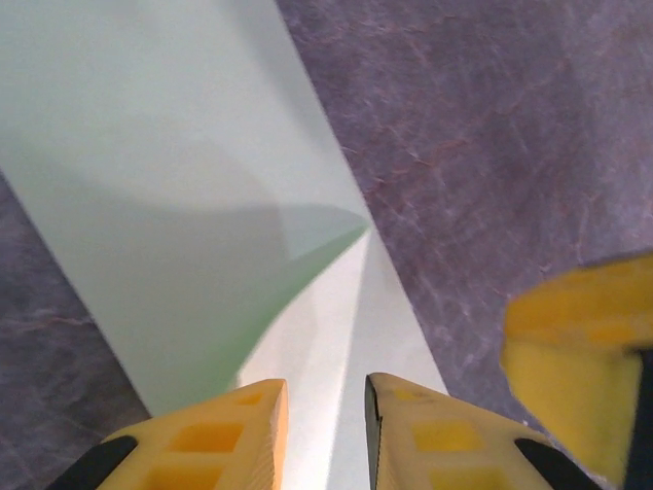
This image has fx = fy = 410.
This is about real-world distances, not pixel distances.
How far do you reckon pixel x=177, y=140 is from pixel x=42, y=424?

About 8.1 cm

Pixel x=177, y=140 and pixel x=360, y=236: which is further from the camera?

Pixel x=360, y=236

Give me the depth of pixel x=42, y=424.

About 9.5 cm

